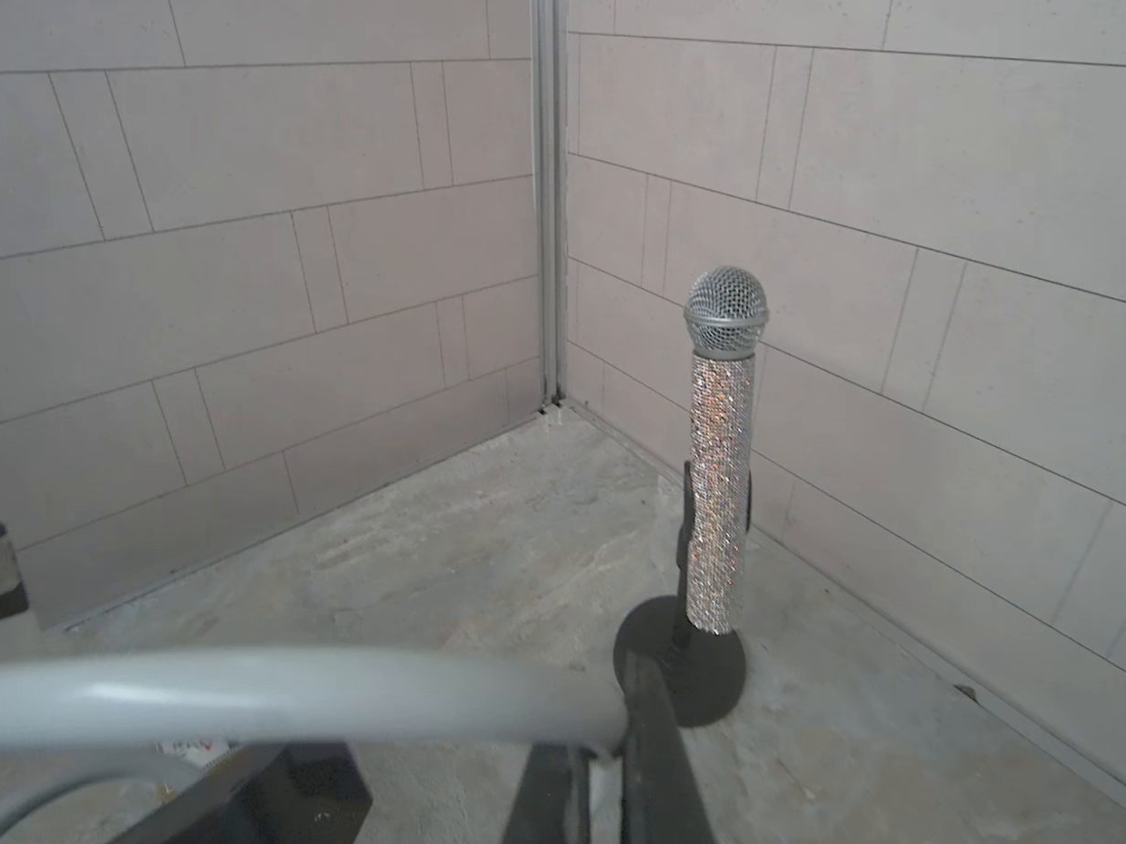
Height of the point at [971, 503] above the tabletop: 14 cm
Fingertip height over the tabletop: 39 cm
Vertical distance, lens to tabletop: 48 cm
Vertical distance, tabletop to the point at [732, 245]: 28 cm
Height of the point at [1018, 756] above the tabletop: 0 cm
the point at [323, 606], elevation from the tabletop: 0 cm
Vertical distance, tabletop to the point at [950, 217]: 35 cm
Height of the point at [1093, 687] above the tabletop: 5 cm
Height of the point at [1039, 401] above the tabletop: 24 cm
